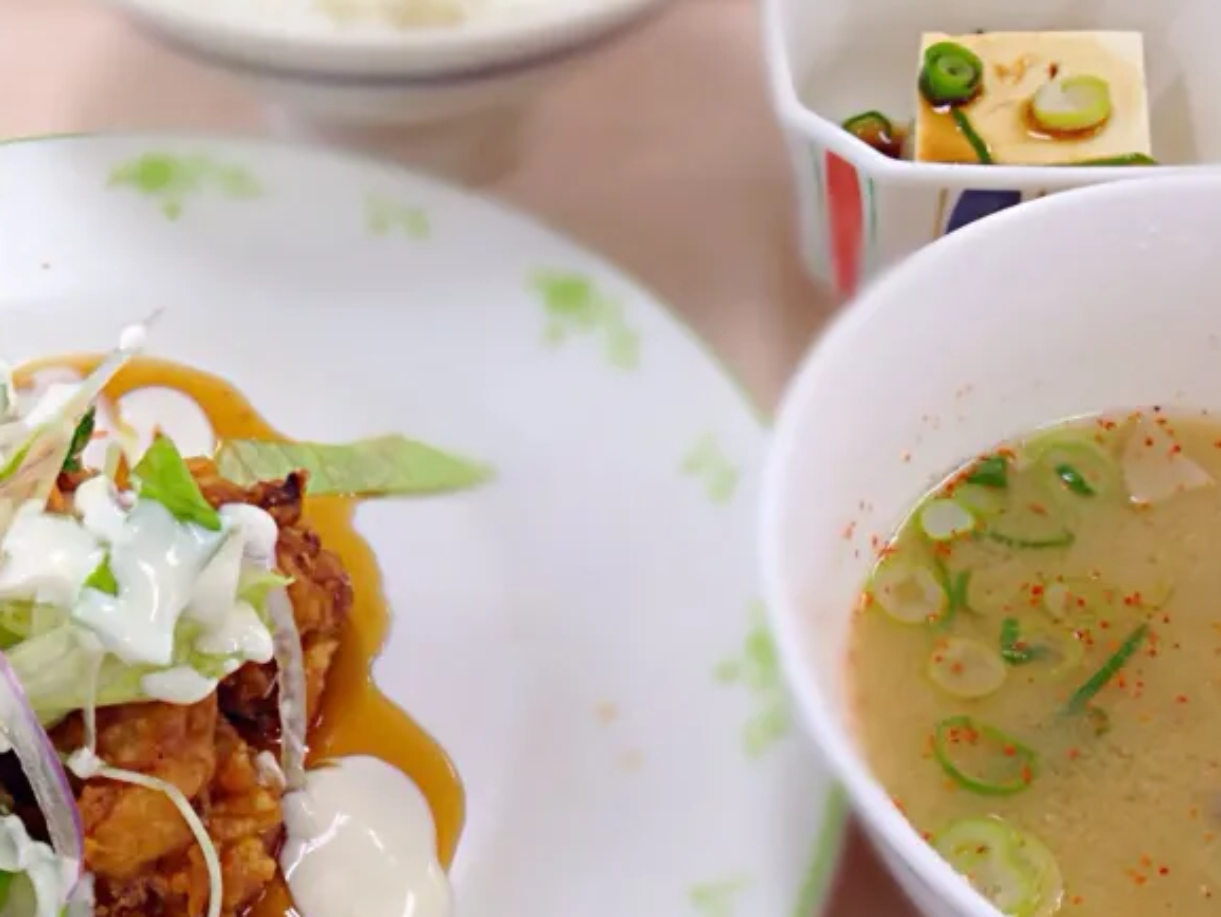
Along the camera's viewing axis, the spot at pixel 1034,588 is 33 cm out.
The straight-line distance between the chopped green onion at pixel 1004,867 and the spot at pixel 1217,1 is 18 cm.
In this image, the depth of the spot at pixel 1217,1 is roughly 38 cm.
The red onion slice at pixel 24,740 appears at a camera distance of 33 cm.
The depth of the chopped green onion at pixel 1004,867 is 30 cm.
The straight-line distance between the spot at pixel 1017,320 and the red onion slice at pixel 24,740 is 17 cm.
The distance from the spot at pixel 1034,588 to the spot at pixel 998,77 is 11 cm.
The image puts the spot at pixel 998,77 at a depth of 38 cm.
